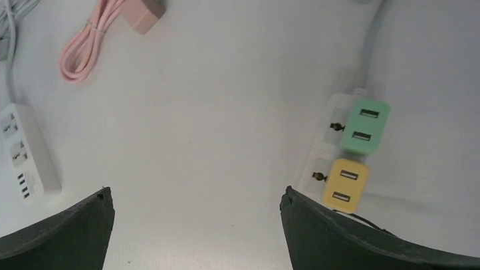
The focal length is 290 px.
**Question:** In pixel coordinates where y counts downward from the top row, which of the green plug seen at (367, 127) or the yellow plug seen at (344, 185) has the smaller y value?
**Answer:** the green plug

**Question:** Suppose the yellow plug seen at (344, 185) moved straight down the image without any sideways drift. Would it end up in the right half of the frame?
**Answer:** yes

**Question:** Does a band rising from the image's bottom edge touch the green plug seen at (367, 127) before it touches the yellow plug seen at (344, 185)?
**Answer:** no

